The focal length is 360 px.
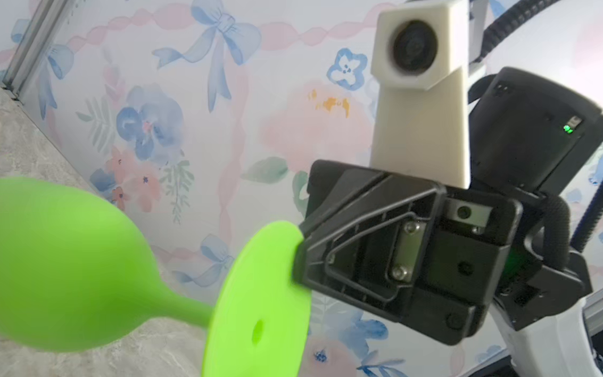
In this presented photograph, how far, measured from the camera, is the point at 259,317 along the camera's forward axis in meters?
0.117

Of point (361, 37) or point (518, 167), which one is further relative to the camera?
point (361, 37)

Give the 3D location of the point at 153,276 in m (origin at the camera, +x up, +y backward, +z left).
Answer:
(-0.035, -0.142, 0.064)

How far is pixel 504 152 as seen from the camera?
0.841 feet

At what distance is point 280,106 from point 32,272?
0.555m

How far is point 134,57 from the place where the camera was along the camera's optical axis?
2.201 feet

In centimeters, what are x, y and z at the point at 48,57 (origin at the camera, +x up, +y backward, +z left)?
(25.8, -68.5, 52.7)

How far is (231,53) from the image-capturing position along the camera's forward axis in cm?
65.3

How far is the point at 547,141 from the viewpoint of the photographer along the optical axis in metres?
0.254

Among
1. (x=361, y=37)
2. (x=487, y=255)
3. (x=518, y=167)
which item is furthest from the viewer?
(x=361, y=37)

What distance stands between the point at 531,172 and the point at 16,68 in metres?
0.859

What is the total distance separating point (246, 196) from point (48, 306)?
0.554m

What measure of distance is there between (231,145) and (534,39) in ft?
1.529

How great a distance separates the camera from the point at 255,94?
0.656 meters

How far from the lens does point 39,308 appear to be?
5.01 inches

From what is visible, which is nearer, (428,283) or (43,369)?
(428,283)

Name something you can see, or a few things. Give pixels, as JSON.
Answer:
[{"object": "green wine glass", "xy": [40, 265]}]

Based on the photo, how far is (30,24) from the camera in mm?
647
